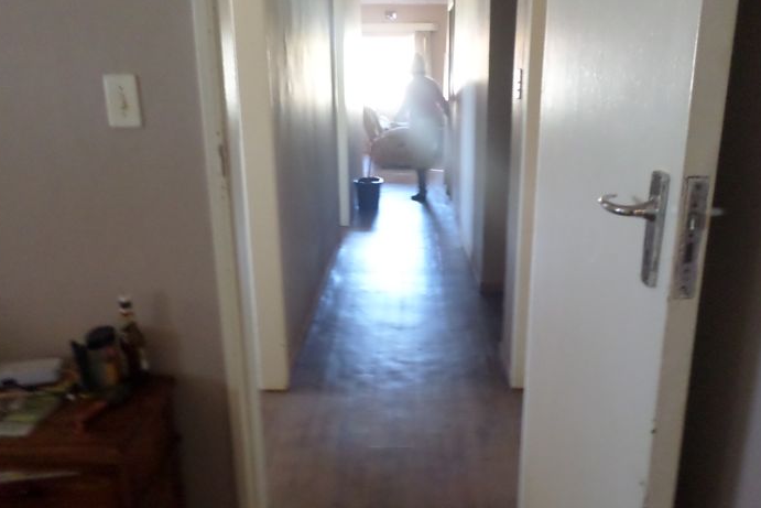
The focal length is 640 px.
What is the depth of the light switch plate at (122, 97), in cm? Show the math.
Edges: (119, 73), (125, 128)
True size: about 11.9 cm
Size in pixels = sqrt((125 - 119)^2 + (128 - 73)^2) = 55 px
Depth = focal length * true size / size in pixels = 640 * 11.9 / 55 = 138.5 cm
